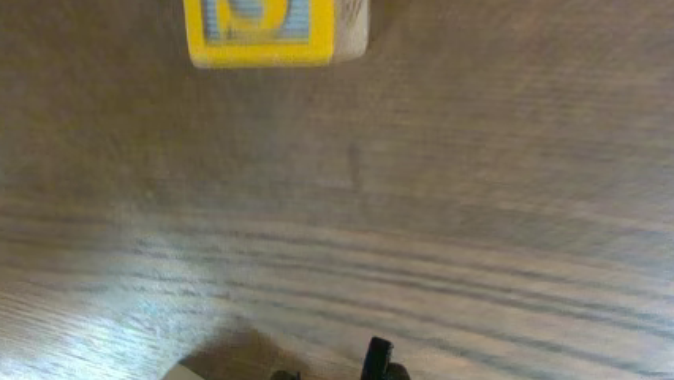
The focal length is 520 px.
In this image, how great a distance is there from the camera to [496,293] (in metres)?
0.135

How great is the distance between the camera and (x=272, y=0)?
0.320ft

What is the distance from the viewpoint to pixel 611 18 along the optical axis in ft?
0.370

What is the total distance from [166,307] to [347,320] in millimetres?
61

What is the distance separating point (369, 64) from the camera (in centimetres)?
12.7

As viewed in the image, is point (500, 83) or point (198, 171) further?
point (198, 171)

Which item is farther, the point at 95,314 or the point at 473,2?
the point at 95,314

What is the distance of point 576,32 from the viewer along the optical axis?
0.115m

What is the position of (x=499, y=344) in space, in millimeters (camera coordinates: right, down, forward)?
(43, 41, 138)

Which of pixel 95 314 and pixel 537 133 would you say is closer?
pixel 537 133

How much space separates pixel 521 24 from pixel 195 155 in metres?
0.090

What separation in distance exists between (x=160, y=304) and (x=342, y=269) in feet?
0.214

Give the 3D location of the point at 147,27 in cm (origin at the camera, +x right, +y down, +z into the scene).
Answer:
(-5.2, -4.5, 13.9)

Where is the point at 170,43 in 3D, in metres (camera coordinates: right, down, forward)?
(-0.046, -0.040, 0.139)

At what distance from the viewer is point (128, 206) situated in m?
0.157

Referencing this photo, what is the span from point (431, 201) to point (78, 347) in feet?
0.460

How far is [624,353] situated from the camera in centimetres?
13.0

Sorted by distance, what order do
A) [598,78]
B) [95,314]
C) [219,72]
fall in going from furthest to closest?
[95,314], [219,72], [598,78]

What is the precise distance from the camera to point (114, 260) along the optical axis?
16.5 centimetres

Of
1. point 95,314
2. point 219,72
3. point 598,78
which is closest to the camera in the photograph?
point 598,78

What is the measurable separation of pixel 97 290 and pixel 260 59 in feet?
0.374

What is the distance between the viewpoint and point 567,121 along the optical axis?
0.394ft
